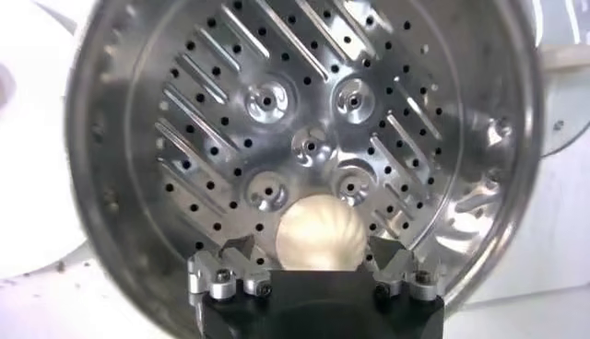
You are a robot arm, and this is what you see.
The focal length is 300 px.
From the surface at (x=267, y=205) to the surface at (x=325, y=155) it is 6.5 centimetres.
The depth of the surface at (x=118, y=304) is 39.6 centimetres.
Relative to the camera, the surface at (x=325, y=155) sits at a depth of 25.4 centimetres.
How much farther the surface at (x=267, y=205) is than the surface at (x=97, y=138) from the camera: 8.6 centimetres.
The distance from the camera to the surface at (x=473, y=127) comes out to 25.7 centimetres.
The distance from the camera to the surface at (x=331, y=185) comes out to 26.0 centimetres.
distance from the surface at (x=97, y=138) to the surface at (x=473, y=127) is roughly 27.8 centimetres
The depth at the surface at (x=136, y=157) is 21.3 centimetres.
